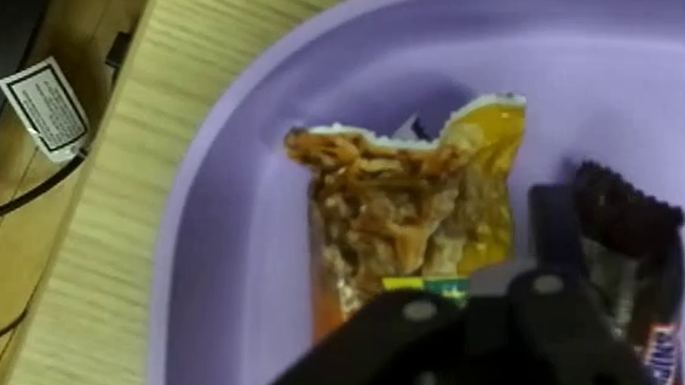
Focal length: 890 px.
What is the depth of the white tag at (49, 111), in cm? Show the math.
Physical size ≈ 5.3 cm
Opposite edges: (24, 126), (76, 96)
Size in pixels = √((76 - 24)² + (126 - 96)²) = 60 px
Distance from the camera = focal length · physical size / size in pixels = 890 · 5.3 / 60 = 78.6 cm
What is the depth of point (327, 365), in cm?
10.9
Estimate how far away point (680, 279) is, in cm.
18.7
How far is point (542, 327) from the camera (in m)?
0.12
